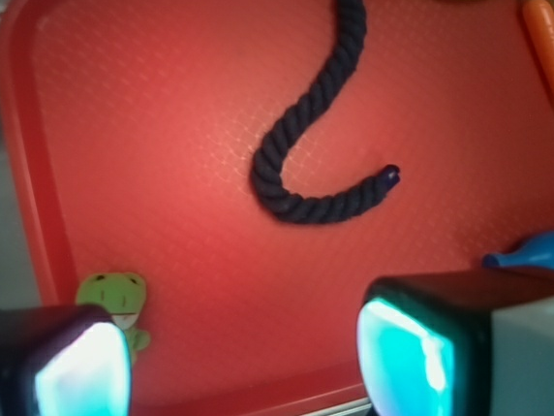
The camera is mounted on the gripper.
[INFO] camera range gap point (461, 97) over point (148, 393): 0.037 metres
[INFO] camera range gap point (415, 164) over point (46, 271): 0.050 metres
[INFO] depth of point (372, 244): 0.215 metres
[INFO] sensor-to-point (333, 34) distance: 0.211 metres
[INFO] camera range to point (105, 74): 0.187 metres
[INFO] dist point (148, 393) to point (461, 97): 0.290 metres
